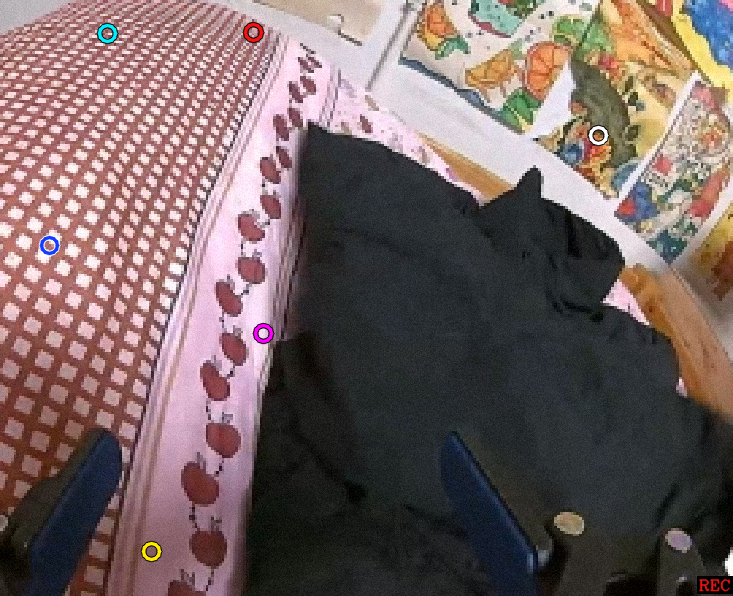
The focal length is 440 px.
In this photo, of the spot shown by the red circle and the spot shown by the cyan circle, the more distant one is the spot shown by the red circle.
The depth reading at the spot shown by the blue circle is thirteen centimetres.
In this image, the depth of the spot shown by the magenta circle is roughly twenty-one centimetres.
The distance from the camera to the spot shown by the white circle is seventy-one centimetres.
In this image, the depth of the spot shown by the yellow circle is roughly twelve centimetres.
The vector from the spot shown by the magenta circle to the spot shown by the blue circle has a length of eleven centimetres.
